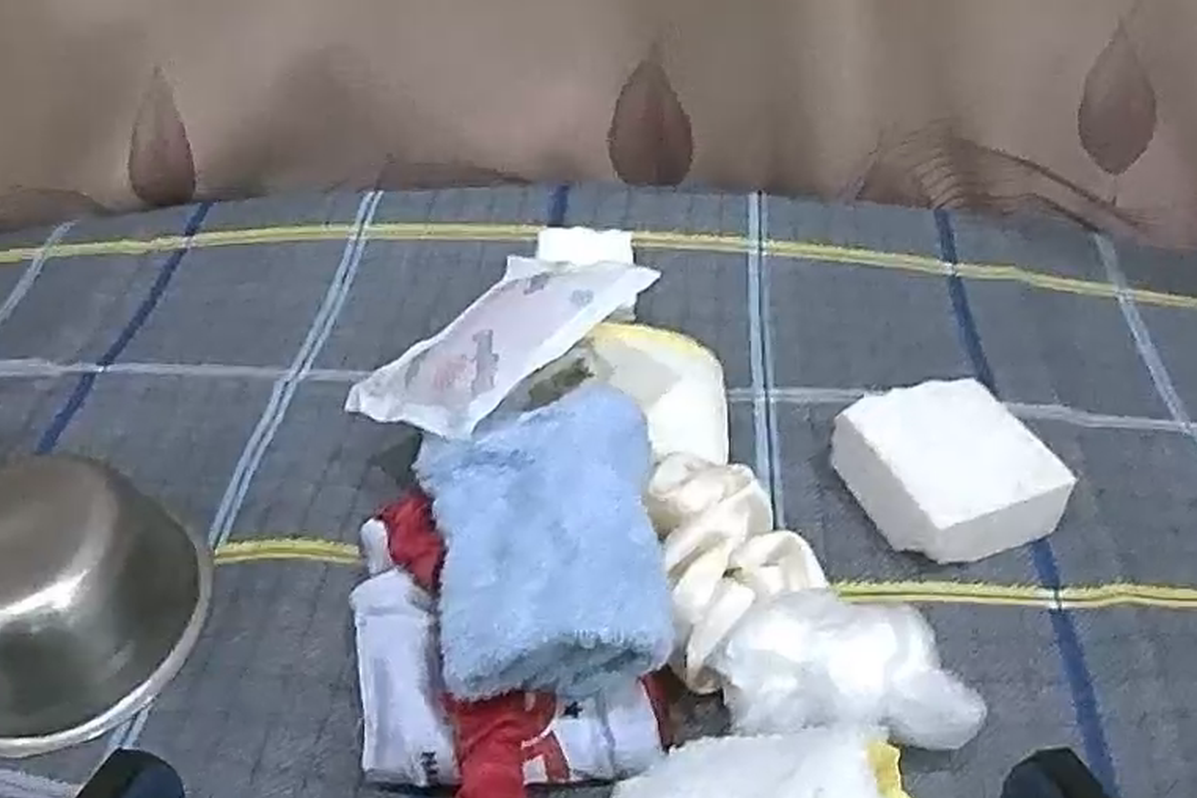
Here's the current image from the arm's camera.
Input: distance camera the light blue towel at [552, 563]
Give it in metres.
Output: 0.258 m
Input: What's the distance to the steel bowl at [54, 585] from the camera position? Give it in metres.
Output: 0.276 m
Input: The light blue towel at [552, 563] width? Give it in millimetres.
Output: 61 mm
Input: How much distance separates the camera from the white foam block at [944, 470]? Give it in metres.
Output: 0.332 m
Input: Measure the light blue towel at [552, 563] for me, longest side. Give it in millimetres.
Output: 88 mm
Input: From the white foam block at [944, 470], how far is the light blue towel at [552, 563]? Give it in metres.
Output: 0.158 m
